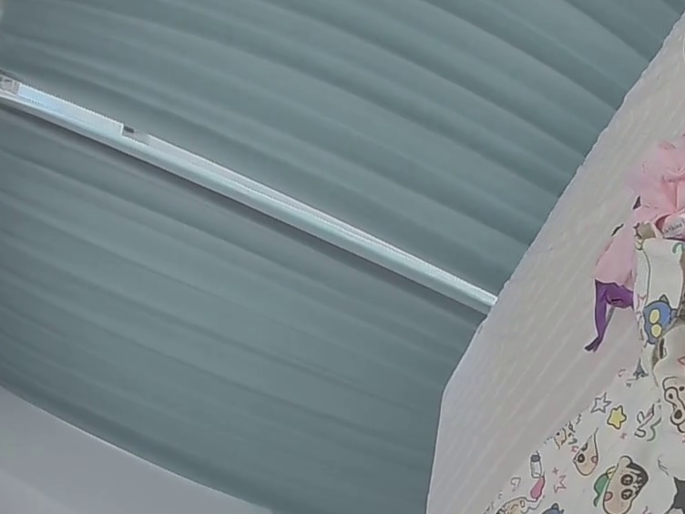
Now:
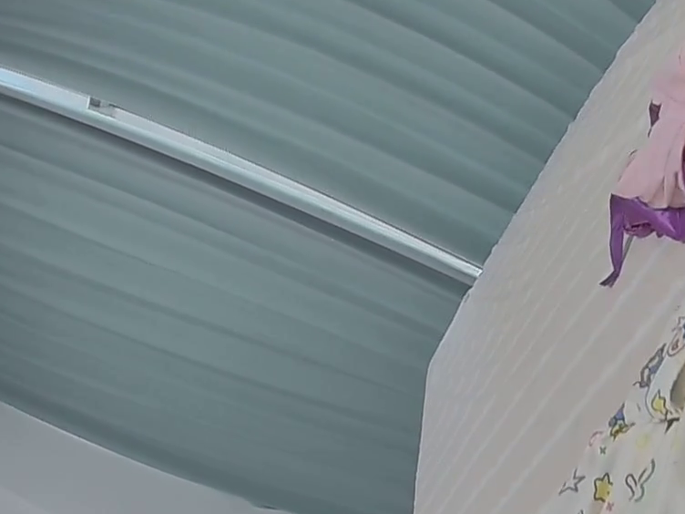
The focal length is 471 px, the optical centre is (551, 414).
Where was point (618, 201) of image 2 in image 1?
[598, 283]
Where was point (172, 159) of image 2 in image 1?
[204, 187]
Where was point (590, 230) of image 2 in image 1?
[585, 288]
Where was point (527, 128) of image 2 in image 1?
[541, 164]
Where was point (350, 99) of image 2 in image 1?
[372, 135]
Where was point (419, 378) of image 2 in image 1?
[436, 399]
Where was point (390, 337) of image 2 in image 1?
[409, 360]
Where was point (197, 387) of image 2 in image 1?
[224, 401]
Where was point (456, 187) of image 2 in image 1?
[473, 220]
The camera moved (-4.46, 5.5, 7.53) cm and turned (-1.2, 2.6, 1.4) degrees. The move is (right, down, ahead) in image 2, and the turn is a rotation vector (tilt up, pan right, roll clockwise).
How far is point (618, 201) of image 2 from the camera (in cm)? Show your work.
In image 1: (598, 283)
Lens distortion: too large to triangulate
Depth ≈ 53.0 cm
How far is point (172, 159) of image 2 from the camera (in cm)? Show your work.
In image 1: (204, 187)
Lens distortion: too large to triangulate
Depth ≈ 119.9 cm
